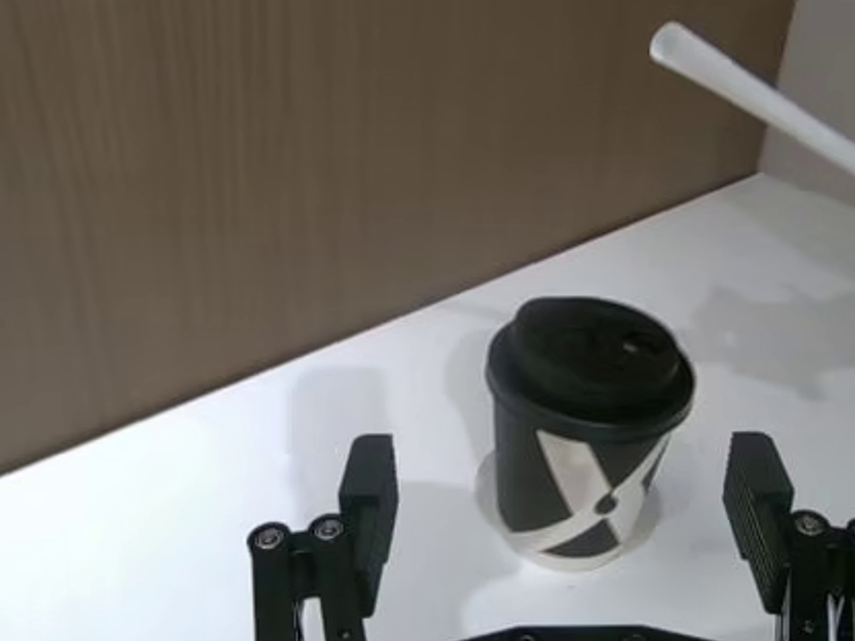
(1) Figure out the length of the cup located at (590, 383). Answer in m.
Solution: about 0.120 m
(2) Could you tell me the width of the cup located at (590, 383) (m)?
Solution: about 0.072 m
